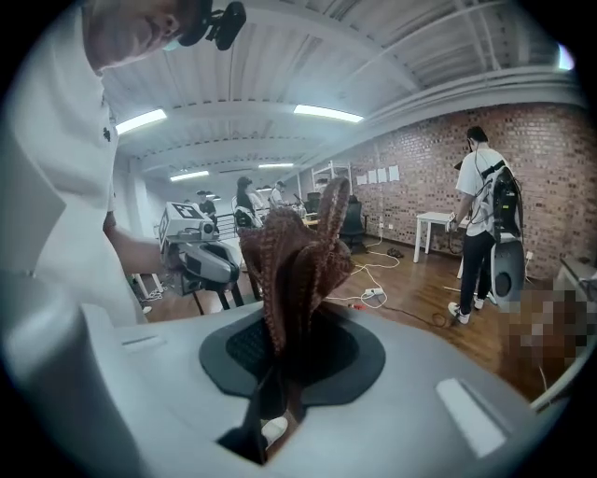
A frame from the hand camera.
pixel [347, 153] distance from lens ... 290 cm
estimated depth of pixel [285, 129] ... 257 cm
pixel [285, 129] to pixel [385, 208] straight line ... 261 cm
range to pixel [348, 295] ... 134 cm
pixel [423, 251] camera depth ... 181 cm
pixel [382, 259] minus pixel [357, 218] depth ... -55 cm
